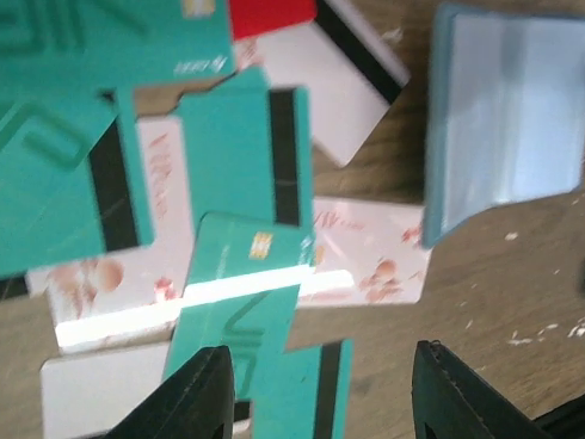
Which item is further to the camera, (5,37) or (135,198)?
(135,198)

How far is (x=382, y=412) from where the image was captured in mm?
272

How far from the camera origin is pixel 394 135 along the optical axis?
0.222 meters

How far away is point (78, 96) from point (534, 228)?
0.865ft

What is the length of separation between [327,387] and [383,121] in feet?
0.458

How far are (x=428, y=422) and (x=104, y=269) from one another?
0.135 m

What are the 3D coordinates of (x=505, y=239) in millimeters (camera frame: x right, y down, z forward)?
(130, 12, 278)

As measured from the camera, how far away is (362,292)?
0.240m

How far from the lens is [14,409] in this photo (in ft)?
0.598

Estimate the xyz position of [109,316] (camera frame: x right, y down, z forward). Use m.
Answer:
(-0.071, 0.038, 0.187)

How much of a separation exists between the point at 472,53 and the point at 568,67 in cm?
8.9

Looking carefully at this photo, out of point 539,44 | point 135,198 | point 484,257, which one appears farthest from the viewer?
point 484,257

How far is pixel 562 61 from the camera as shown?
0.789ft

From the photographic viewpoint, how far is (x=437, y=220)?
207 mm

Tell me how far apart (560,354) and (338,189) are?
247 millimetres

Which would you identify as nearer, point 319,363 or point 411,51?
point 411,51

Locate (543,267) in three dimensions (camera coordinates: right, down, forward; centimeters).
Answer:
(16.8, 3.2, 30.3)

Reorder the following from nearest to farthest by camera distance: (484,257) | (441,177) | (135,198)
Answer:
1. (135,198)
2. (441,177)
3. (484,257)

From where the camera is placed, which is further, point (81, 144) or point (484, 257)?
point (484, 257)

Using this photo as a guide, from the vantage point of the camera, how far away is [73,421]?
0.193 meters

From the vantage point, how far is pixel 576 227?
0.307 meters

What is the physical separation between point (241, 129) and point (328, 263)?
0.078m

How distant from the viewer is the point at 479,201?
9.24 inches
